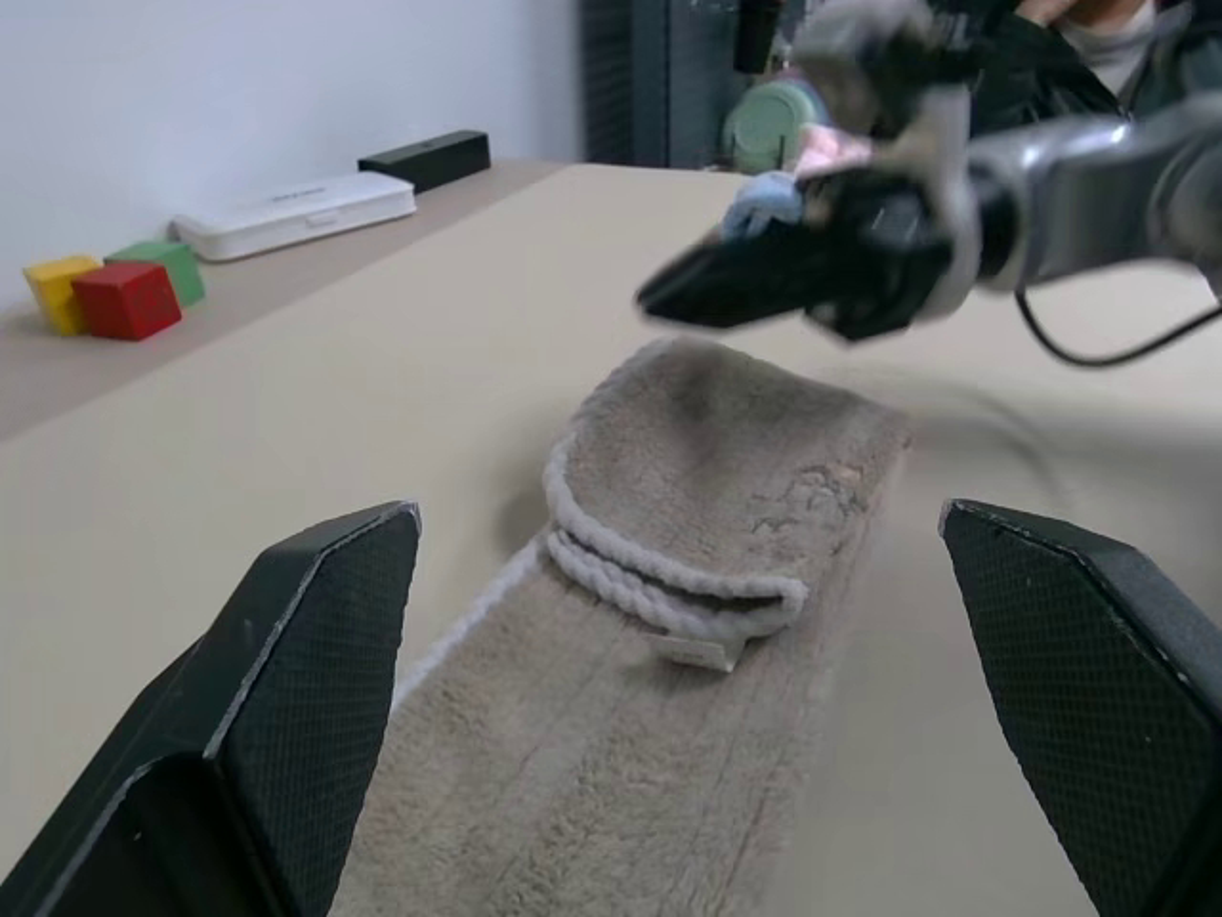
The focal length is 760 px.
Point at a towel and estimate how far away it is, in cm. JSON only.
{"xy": [569, 772], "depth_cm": 19.7}
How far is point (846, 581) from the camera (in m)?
0.258
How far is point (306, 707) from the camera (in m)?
0.068
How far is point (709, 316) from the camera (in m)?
0.268
